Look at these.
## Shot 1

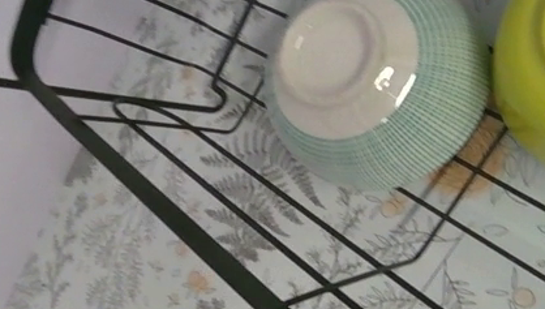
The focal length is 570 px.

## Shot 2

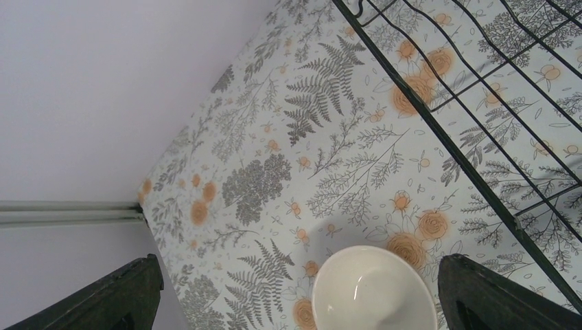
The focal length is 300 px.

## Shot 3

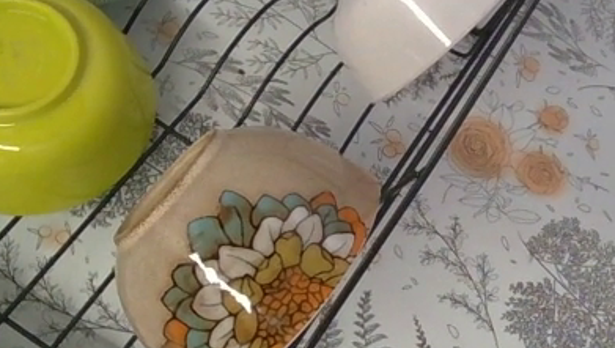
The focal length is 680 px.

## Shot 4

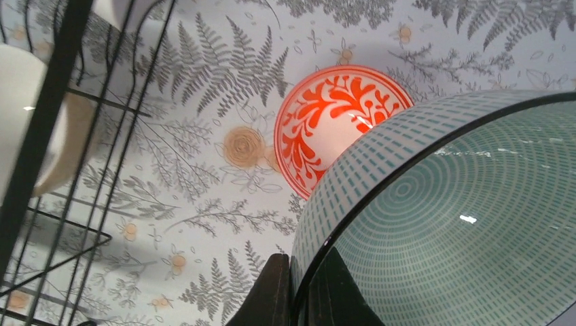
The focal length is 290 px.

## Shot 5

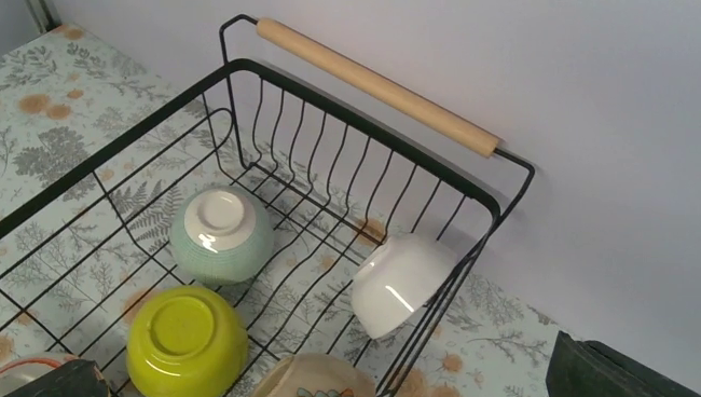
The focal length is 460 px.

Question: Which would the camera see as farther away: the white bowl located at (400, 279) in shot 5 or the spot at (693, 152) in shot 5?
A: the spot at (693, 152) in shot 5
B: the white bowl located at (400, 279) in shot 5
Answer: B: the white bowl located at (400, 279) in shot 5

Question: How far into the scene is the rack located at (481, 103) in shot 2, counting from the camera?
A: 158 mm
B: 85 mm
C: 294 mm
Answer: C: 294 mm

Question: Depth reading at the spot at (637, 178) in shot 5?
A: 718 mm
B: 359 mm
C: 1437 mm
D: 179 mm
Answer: B: 359 mm

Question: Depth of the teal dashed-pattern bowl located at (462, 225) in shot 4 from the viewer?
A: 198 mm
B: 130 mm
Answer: B: 130 mm

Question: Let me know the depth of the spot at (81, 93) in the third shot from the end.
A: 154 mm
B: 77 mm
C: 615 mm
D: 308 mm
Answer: D: 308 mm

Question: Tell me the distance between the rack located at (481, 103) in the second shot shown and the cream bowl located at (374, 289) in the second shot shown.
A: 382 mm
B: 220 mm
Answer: B: 220 mm

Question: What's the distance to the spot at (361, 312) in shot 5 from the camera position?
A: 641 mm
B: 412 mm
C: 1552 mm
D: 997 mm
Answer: B: 412 mm

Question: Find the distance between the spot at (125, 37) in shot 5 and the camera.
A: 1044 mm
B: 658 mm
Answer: B: 658 mm

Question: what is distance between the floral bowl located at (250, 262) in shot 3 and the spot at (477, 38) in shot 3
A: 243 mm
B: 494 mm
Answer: A: 243 mm

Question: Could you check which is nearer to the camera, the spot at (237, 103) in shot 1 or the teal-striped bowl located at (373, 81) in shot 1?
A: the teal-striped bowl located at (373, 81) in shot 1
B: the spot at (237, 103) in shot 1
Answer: A: the teal-striped bowl located at (373, 81) in shot 1

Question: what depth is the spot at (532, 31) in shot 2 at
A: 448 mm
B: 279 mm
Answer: B: 279 mm

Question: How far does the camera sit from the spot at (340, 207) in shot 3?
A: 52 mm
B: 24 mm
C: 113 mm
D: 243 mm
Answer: D: 243 mm

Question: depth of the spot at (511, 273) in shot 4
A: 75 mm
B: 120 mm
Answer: B: 120 mm

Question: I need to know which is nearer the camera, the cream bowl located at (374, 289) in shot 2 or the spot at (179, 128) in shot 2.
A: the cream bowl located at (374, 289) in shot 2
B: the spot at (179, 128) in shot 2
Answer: A: the cream bowl located at (374, 289) in shot 2

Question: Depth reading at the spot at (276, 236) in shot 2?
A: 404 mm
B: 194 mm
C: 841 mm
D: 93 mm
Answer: A: 404 mm

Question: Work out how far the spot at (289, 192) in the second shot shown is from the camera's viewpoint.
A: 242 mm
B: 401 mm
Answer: B: 401 mm

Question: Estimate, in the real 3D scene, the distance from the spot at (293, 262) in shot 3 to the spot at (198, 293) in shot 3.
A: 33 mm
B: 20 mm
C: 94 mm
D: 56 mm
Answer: A: 33 mm

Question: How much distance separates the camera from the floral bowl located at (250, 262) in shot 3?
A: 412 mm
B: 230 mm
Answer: B: 230 mm

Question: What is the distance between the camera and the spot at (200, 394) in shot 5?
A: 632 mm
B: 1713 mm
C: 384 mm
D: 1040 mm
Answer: C: 384 mm

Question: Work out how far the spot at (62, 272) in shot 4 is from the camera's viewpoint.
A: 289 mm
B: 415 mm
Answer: A: 289 mm

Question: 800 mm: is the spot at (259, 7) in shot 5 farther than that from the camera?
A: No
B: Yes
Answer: A: No

